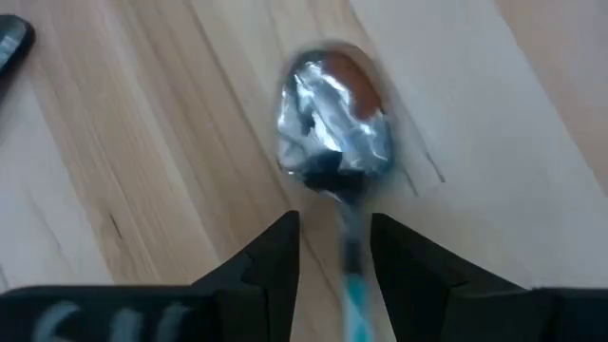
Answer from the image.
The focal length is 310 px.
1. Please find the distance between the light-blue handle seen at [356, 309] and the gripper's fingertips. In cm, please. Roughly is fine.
3
